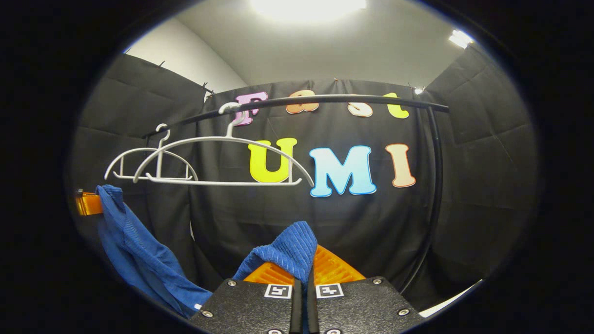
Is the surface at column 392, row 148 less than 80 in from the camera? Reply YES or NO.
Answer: YES
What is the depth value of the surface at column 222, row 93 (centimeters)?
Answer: 109.5
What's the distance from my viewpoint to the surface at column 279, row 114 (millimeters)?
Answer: 990
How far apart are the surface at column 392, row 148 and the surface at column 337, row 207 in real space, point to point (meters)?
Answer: 0.511
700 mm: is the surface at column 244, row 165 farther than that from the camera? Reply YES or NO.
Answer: YES
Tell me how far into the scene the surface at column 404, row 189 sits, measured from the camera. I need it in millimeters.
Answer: 726
